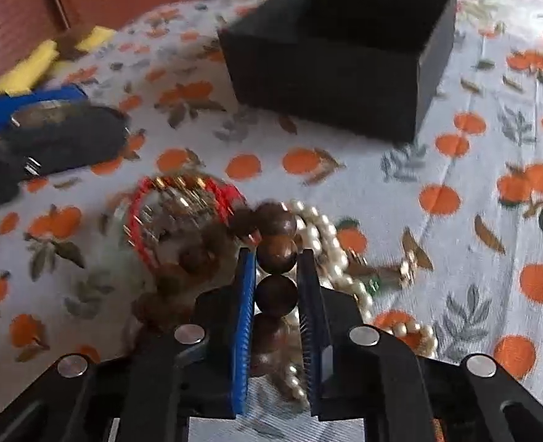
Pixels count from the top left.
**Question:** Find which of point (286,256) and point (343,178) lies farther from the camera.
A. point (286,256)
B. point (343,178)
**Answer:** B

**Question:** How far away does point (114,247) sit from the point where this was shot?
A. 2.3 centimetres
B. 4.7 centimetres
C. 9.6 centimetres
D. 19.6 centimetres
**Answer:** D

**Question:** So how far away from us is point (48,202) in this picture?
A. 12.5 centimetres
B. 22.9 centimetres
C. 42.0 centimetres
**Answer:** B

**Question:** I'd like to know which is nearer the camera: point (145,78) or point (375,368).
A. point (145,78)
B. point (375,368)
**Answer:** B

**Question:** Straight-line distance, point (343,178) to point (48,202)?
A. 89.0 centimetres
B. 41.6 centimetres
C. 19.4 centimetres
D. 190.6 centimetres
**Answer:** C

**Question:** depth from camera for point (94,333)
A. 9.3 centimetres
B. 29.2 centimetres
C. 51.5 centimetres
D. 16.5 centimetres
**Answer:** D

